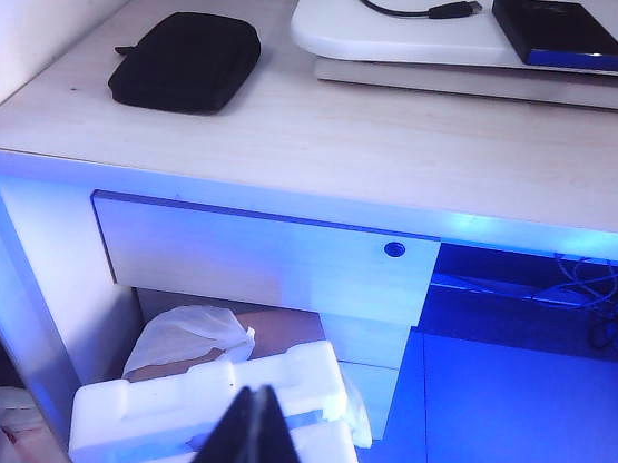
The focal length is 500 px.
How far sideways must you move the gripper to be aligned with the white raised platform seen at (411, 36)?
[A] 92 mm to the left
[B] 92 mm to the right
[B]
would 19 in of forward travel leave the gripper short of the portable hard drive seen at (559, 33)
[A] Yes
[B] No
[B]
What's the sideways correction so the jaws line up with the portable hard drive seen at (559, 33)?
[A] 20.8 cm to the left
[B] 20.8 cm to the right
[B]
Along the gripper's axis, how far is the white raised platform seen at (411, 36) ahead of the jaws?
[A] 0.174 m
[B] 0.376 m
[B]
